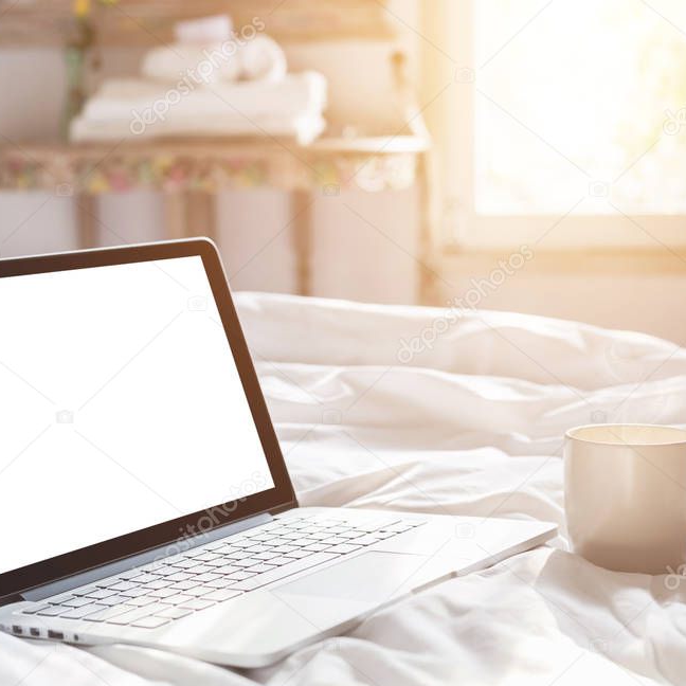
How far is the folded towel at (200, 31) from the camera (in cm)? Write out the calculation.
Endpoints: (173, 34), (233, 27)
Real size ≈ 11.8 cm
Size in pixels = √((233 − 173)² + (34 − 27)²) = 60 px
Focal length ≈ 1090 px
Distance = focal length × real size / size in pixels = 1090 × 11.8 / 60 = 214.4 cm
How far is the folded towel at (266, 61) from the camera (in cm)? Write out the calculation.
Endpoints: (238, 60), (287, 60)
Real size ≈ 9.4 cm
Size in pixels = 287 − 238 = 49 px
Distance = focal length × real size / size in pixels = 1090 × 9.4 / 49 = 209.1 cm
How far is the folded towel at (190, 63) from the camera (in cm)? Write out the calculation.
Endpoints: (140, 67), (239, 62)
Real size ≈ 19.1 cm
Size in pixels = √((239 − 140)² + (67 − 62)²) = 99 px
Distance = focal length × real size / size in pixels = 1090 × 19.1 / 99 = 210.3 cm
